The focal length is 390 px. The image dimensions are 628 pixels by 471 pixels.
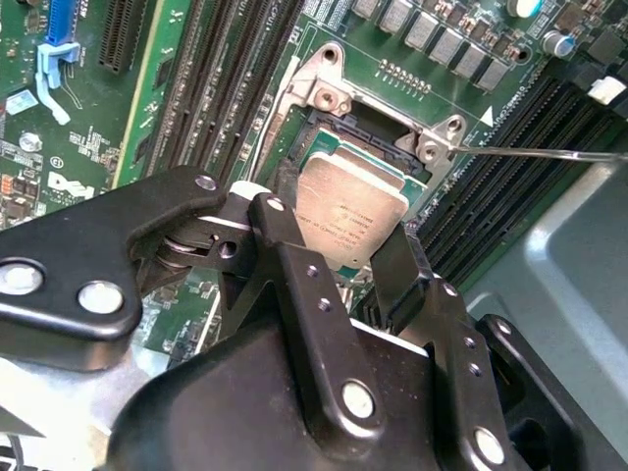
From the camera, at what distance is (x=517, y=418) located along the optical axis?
97 mm

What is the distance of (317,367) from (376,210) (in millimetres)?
89

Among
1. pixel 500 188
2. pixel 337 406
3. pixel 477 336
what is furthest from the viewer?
pixel 500 188

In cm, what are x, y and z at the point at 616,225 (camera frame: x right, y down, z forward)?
(11.9, -0.3, 15.1)

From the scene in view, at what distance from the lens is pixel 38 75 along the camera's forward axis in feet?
0.418

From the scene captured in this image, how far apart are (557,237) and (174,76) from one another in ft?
0.569

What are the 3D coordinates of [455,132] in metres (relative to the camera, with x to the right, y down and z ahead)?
(0.057, -0.040, 0.153)

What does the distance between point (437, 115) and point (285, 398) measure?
0.126 metres

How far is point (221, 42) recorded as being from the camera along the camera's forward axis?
0.134m

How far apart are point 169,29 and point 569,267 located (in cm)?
17.5

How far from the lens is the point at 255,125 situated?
15.1 centimetres

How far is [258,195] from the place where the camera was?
0.363 feet

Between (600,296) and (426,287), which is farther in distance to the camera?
(600,296)

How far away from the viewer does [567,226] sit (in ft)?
0.559

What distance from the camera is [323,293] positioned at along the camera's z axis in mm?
79

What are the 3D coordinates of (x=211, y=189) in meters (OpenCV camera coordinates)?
(-0.027, -0.012, 0.104)

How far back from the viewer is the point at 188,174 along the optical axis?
104mm

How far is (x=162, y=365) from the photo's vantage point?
0.858 ft

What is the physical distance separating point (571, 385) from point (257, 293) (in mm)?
124

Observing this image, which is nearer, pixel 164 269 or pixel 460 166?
pixel 164 269

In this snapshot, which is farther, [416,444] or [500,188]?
[500,188]

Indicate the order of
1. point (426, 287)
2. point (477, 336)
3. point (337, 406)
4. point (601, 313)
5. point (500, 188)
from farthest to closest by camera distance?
1. point (500, 188)
2. point (601, 313)
3. point (426, 287)
4. point (477, 336)
5. point (337, 406)

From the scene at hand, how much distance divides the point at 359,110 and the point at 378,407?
4.55 inches
